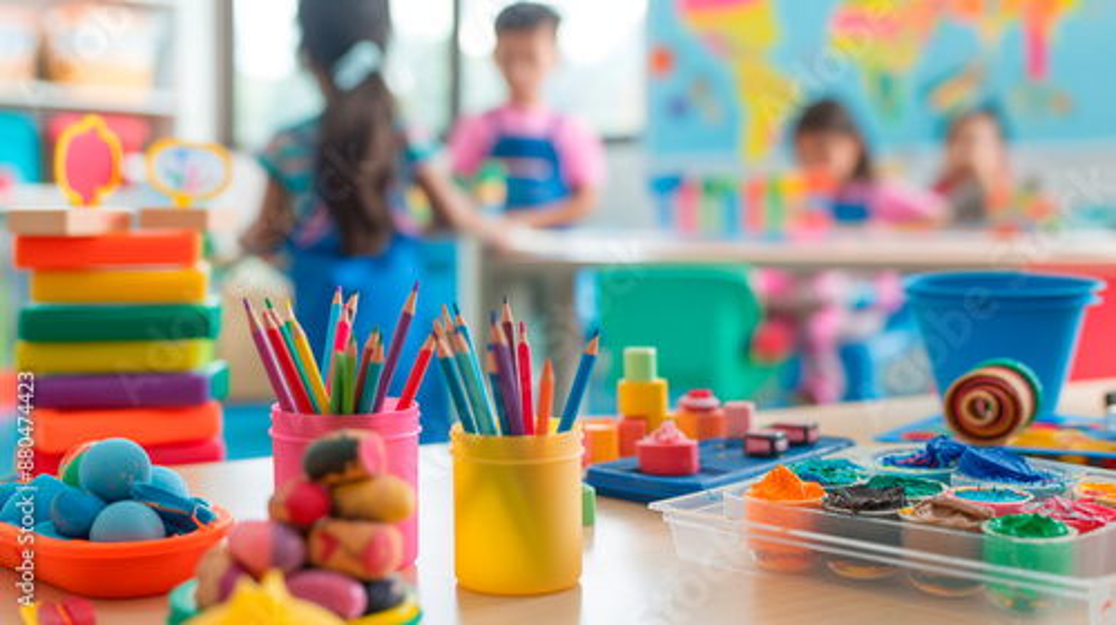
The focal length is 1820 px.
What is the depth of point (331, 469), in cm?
104.4
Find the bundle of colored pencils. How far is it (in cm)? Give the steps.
Pixel: (338, 360)
Edge pixels: (257, 351), (425, 371)
Apparent size = √((425 - 257)² + (371 - 351)²) = 169 px
Real size ≈ 11.1 cm
Distance = focal length · real size / apparent size = 1820 · 11.1 / 169 = 119.5 cm
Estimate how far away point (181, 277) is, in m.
1.665
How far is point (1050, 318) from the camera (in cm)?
165.9
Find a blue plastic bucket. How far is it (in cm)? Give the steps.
Pixel: (1001, 322)
Edge pixels: (916, 318), (1079, 327)
Apparent size = √((1079 - 916)² + (327 - 318)²) = 163 px
Real size ≈ 14.9 cm
Distance = focal length · real size / apparent size = 1820 · 14.9 / 163 = 166.4 cm
